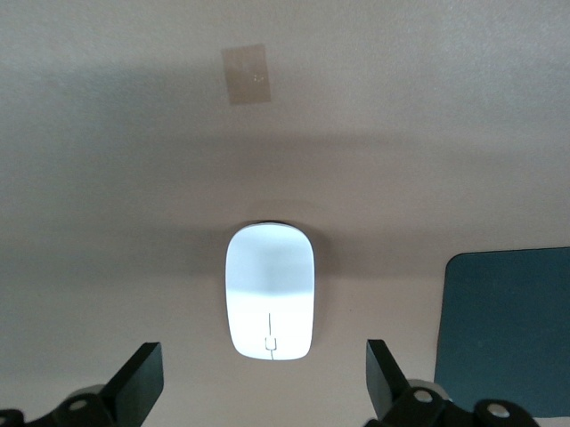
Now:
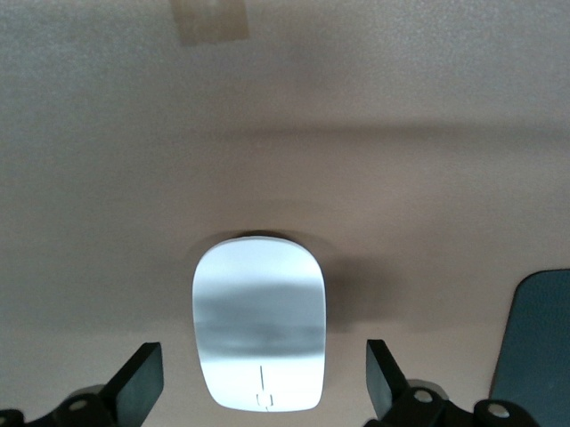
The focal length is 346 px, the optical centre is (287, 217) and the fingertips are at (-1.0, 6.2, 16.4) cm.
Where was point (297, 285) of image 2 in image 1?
[296, 257]
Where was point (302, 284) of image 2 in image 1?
[299, 256]
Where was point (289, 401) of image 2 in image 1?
[288, 346]
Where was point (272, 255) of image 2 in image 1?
[280, 236]
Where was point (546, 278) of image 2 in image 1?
[466, 259]
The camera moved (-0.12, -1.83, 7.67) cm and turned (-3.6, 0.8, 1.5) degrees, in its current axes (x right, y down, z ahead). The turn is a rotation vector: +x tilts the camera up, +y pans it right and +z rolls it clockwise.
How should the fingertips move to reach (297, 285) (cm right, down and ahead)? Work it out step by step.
Same point in image 1: (296, 257)
Lens distortion: small
With the camera's turn undone = (296, 257) rotated by (3.6, -0.8, -1.5) degrees = (292, 235)
Shift in y = 235 - 285 = -50 px
Pixels from centre = 235 - 217 = 18 px
Depth = (focal length × move down - pixels from centre × move ahead) / shift = (346 × (-1.83) - 18 × 7.67) / (-50) = (-633.18 - 138.06) / (-50) = -771.24 / (-50) = 15.4 cm
Right of the camera = (x - centre x) × depth / focal length = (297 - 287) × 15.4 / 346 = 0.4 cm
Down from the camera = (y - centre y) × depth / focal length = (285 - 217) × 15.4 / 346 = 3.0 cm
From the fingertips = (right, down, depth) - fingertips = (0.4, 3.0, 15.4) - (-1.0, 6.2, 16.4) = (1.4, -3.2, -1.0) cm
If I closed now, would that point be between the fingertips? no
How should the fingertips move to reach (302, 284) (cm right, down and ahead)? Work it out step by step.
Same point in image 1: (299, 256)
Lens distortion: small
With the camera's turn undone = (299, 256) rotated by (3.6, -0.8, -1.5) degrees = (295, 234)
Shift in y = 234 - 284 = -50 px
Pixels from centre = 234 - 217 = 17 px
Depth = (focal length × move down - pixels from centre × move ahead) / shift = (346 × (-1.83) - 17 × 7.67) / (-50) = (-633.18 - 130.39) / (-50) = -763.57 / (-50) = 15.3 cm
Right of the camera = (x - centre x) × depth / focal length = (302 - 287) × 15.3 / 346 = 0.7 cm
Down from the camera = (y - centre y) × depth / focal length = (284 - 217) × 15.3 / 346 = 3.0 cm
From the fingertips = (right, down, depth) - fingertips = (0.7, 3.0, 15.3) - (-1.0, 6.2, 16.4) = (1.7, -3.2, -1.1) cm
If I closed now, would that point be between the fingertips? no
